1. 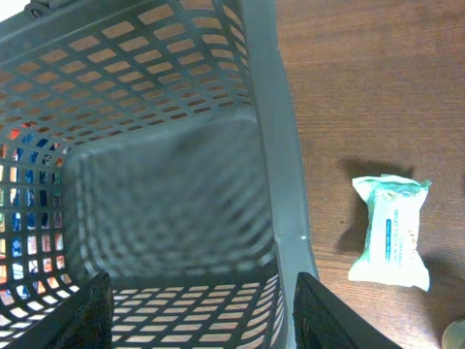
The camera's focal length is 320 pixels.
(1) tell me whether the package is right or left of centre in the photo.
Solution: Right.
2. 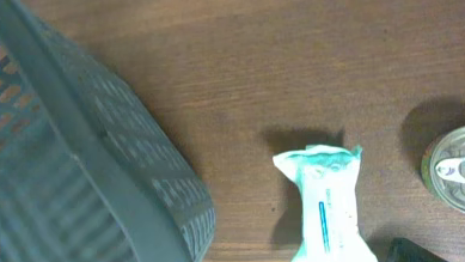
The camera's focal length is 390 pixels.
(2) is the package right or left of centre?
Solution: Right.
